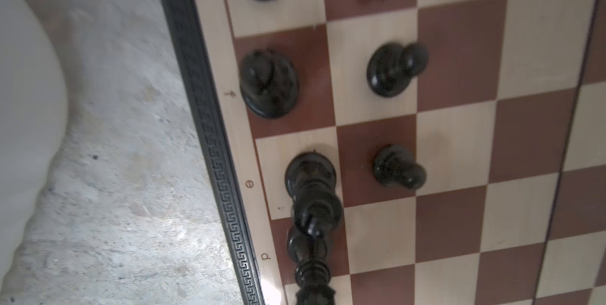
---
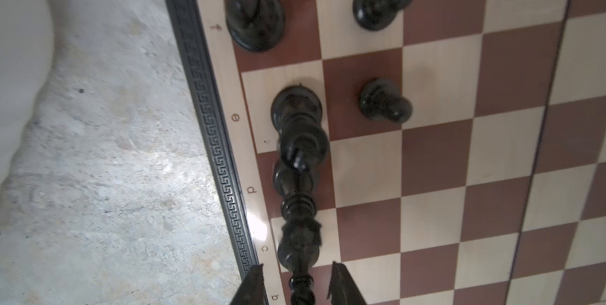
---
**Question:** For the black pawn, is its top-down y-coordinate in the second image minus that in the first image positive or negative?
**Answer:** negative

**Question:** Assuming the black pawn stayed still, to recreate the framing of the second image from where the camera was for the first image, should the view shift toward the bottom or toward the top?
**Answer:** toward the bottom

